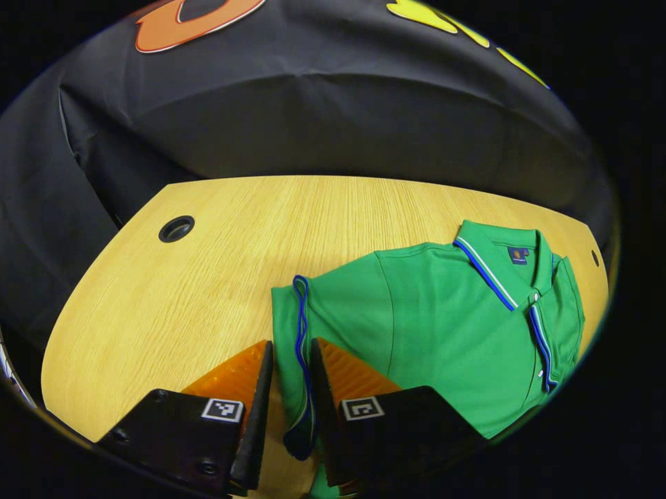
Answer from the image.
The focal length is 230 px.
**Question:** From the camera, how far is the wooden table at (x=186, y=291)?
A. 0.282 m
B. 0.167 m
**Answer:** B.

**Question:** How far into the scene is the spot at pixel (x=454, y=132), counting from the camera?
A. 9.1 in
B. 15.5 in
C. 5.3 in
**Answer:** A.

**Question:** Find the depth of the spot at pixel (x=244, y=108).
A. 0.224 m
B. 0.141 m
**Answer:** A.

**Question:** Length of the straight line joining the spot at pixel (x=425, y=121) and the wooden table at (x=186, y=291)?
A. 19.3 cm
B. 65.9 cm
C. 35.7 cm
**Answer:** C.

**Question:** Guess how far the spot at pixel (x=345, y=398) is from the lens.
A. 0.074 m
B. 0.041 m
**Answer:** A.

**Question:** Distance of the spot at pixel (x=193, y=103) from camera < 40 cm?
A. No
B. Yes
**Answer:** B.

